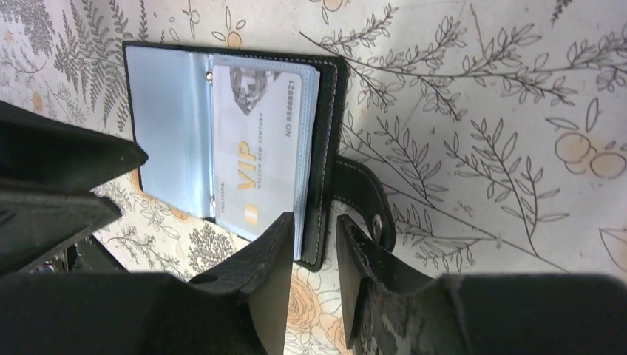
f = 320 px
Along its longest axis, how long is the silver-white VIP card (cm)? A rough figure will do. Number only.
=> 9
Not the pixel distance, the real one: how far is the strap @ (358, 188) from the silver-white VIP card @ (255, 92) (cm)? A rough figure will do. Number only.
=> 7
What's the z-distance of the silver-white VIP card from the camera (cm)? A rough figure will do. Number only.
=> 15
